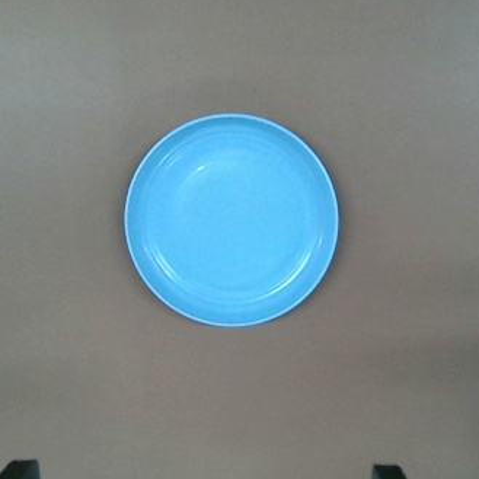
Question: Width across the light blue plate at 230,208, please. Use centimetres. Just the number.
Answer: 20

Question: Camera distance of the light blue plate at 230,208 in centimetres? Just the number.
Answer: 54

